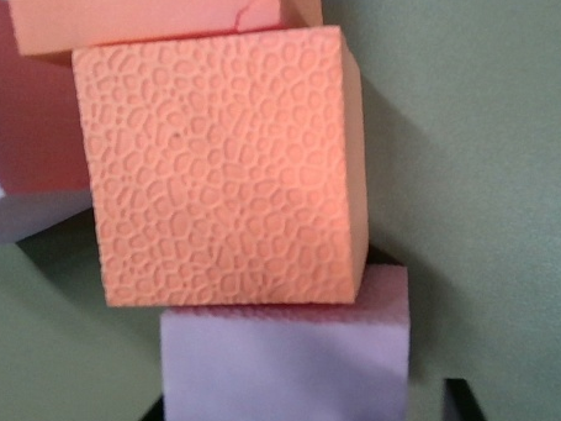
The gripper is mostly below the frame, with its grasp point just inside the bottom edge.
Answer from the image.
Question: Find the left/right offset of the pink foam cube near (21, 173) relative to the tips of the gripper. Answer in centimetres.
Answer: Left by 7.3 cm

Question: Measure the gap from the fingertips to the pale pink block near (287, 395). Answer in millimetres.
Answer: 55 mm

